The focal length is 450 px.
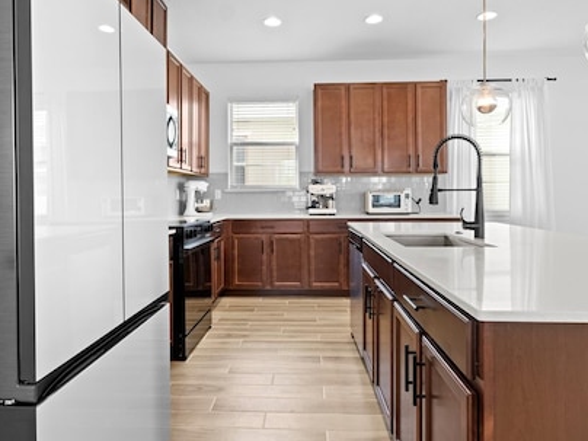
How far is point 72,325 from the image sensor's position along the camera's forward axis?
1144 millimetres

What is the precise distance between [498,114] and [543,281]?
443 cm

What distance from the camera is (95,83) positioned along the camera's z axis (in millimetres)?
1227

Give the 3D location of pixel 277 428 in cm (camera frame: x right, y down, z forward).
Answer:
(-8, 98, 219)

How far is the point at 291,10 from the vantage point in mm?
3778

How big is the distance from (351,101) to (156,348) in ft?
12.8

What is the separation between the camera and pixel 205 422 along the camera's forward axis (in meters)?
2.24

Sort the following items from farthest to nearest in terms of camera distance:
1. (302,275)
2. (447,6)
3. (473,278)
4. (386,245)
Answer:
(302,275), (447,6), (386,245), (473,278)

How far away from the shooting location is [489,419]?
3.22 feet

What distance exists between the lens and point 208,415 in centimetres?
231

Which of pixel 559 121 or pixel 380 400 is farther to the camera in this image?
pixel 559 121

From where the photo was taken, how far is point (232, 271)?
486 centimetres

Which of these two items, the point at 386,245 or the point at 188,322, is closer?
the point at 386,245

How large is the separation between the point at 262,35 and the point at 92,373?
3898 mm

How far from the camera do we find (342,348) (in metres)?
3.27

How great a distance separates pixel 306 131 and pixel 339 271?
1736 mm

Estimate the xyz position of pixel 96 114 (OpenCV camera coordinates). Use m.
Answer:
(-0.56, -0.30, 1.25)

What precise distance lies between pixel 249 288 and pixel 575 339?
408 cm

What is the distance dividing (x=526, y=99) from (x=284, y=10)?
10.2 ft

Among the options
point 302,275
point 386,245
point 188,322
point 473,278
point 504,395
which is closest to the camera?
point 504,395

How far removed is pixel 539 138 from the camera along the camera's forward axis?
202 inches

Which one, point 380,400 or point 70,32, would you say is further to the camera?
point 380,400

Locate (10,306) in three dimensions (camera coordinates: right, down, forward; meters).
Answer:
(-0.61, 0.18, 0.97)
